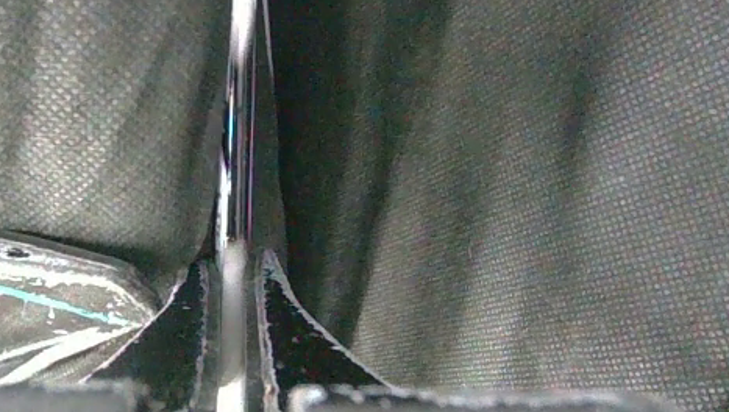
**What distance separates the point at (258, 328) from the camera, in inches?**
3.8 in

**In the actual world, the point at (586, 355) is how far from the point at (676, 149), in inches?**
2.1 in

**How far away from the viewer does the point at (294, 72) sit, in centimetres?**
19.2 cm

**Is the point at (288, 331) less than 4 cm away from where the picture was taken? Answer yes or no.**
No

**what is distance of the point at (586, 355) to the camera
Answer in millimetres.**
177 mm

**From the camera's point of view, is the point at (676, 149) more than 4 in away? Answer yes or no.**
Yes

